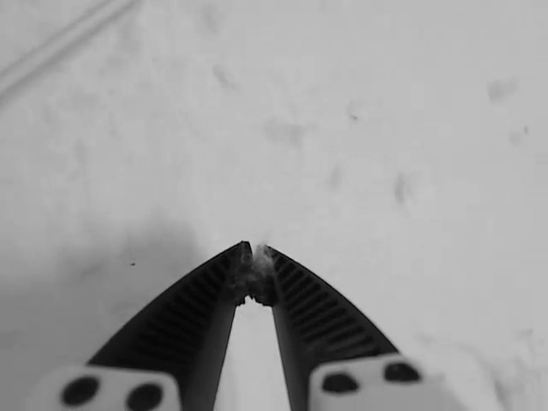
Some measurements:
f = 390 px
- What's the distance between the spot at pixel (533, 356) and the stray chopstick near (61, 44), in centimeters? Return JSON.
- {"estimate_cm": 22.3}
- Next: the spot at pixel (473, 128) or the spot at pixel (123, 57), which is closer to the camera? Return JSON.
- {"estimate": "spot at pixel (123, 57)"}
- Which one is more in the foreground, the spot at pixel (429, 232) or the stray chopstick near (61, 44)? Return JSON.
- {"estimate": "stray chopstick near (61, 44)"}
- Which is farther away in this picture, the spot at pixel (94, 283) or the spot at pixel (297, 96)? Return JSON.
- {"estimate": "spot at pixel (297, 96)"}
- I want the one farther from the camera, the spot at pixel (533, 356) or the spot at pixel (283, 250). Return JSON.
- {"estimate": "spot at pixel (533, 356)"}
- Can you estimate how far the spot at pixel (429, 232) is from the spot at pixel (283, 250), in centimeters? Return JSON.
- {"estimate_cm": 6.5}
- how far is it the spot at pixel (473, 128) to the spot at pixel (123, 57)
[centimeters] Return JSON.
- {"estimate_cm": 15.2}
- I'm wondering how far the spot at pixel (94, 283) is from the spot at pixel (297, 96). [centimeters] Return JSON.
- {"estimate_cm": 9.8}
